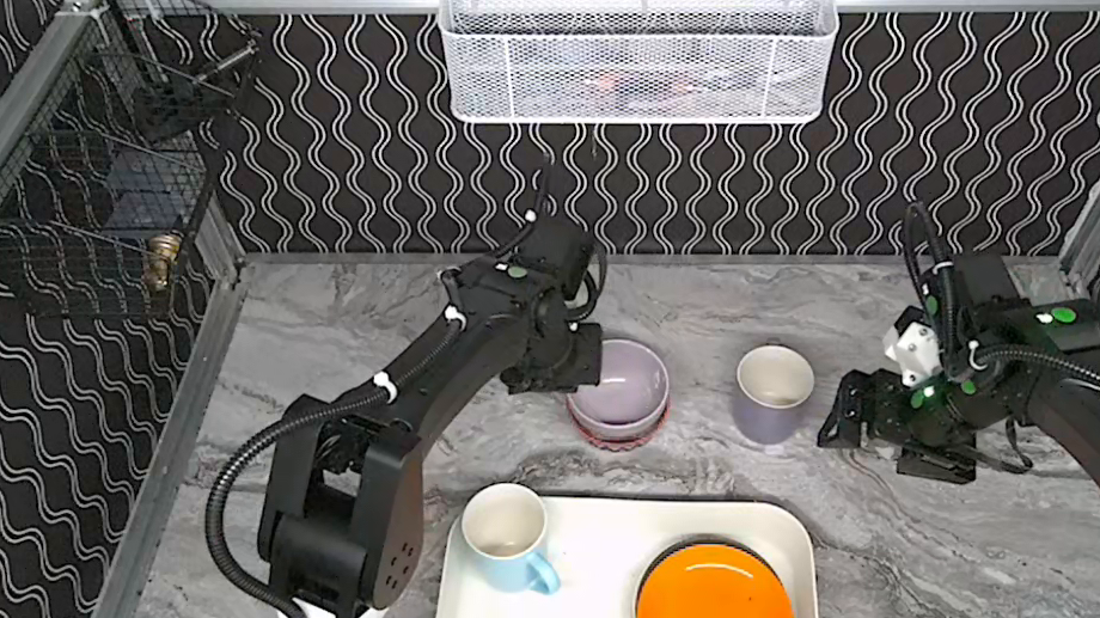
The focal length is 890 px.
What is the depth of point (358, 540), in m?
0.566
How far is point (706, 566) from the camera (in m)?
0.900
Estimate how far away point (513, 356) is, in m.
0.719
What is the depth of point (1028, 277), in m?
1.210
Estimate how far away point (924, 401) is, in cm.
72.0
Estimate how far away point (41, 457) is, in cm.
86.8
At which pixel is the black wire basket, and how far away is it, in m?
(110, 178), 0.926 m
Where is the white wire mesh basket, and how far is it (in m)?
(636, 47), 0.617 m
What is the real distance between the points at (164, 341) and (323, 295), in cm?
20.1
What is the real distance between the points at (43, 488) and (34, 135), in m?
0.335
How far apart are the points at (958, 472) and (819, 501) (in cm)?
23.8
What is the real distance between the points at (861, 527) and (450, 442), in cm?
47.4
